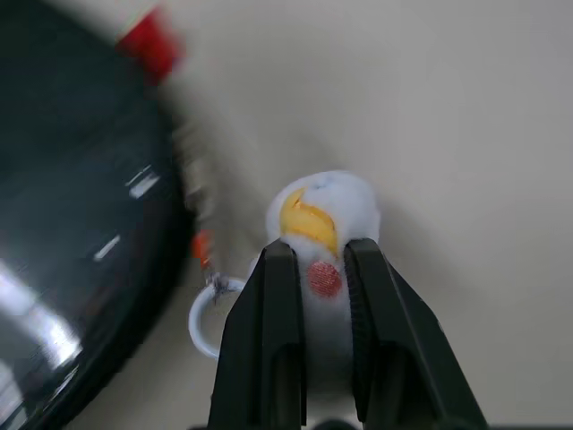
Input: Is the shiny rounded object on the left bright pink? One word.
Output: No
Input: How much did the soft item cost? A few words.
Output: Can't tell from the photo
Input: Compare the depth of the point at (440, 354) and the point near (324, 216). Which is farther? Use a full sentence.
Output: Depth comparison of the point at (440, 354) and the point near (324, 216): the farther is the point near (324, 216).
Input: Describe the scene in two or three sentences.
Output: A black gripper is holding a small, soft white item with a yellow patch and a reddish round spot. A shiny dark rounded object sits on the left, with a white ring and blurry red and orange bits near it. The background is a plain pale surface.
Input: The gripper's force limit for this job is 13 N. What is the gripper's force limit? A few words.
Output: 13 N
